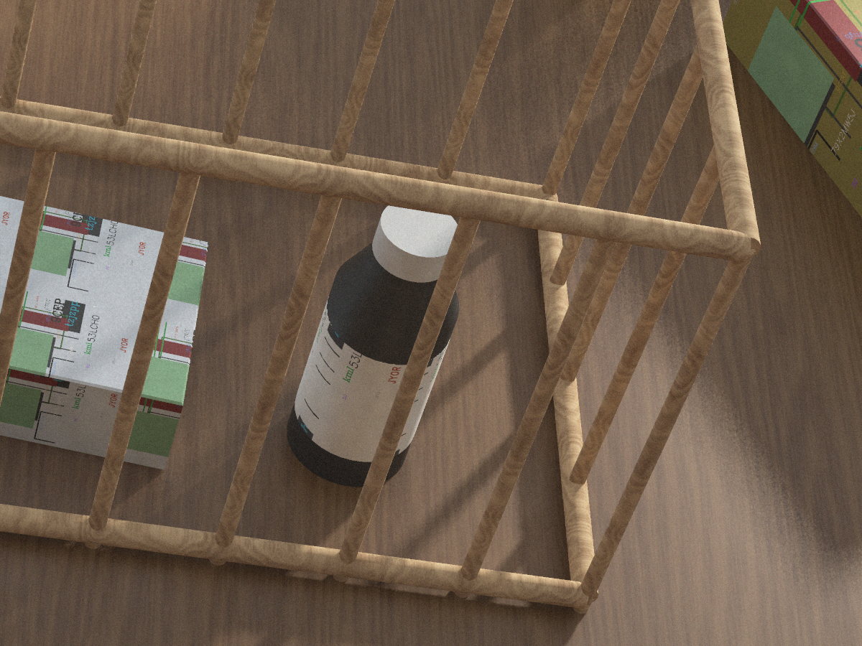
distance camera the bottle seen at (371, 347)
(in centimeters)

105.4

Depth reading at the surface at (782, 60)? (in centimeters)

132.8

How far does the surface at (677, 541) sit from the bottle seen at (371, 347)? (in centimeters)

16.1

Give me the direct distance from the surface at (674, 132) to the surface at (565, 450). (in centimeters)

14.4

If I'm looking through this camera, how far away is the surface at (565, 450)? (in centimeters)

113.4

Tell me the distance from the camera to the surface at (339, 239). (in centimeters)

120.1

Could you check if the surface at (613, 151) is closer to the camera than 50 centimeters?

Nope

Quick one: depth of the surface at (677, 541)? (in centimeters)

112.9

